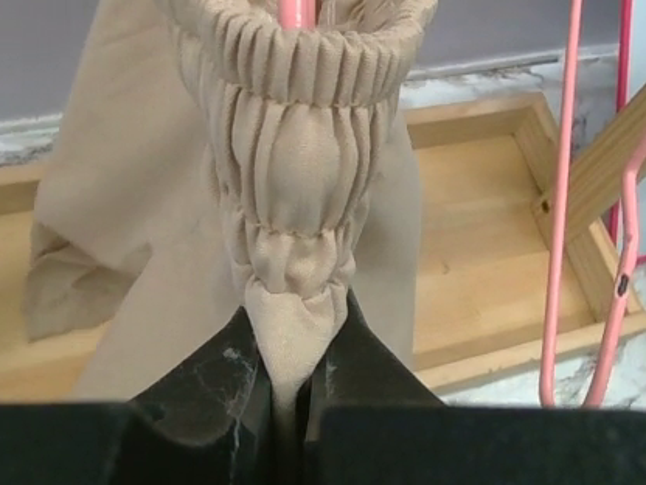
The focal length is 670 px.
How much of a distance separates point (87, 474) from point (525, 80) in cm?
72.8

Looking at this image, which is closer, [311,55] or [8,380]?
[311,55]

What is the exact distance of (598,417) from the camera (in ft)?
0.112

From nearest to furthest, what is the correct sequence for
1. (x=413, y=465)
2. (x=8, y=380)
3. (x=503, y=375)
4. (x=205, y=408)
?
(x=413, y=465), (x=205, y=408), (x=8, y=380), (x=503, y=375)

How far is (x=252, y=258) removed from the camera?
0.312ft

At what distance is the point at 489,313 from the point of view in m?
0.578

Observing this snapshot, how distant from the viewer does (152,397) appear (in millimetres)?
81

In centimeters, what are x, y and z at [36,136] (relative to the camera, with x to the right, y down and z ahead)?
(-25.1, -9.4, 58.8)

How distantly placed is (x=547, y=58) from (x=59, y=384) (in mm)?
574

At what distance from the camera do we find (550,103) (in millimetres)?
690

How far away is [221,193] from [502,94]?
641 millimetres

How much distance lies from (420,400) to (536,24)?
0.668 meters

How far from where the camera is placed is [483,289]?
1.921 ft

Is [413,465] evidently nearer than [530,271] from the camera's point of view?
Yes

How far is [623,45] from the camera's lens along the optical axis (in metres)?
0.500

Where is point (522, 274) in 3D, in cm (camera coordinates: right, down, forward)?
(17.8, 2.8, 59.9)

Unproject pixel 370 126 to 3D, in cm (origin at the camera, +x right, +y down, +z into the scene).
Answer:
(0.7, -1.6, 9.2)

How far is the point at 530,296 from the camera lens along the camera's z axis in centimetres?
59.1

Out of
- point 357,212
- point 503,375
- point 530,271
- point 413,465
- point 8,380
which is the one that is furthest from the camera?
point 530,271

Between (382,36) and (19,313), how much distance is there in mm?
494

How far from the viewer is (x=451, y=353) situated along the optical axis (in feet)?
1.831

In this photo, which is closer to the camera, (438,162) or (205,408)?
(205,408)

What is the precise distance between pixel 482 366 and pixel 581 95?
0.350 m
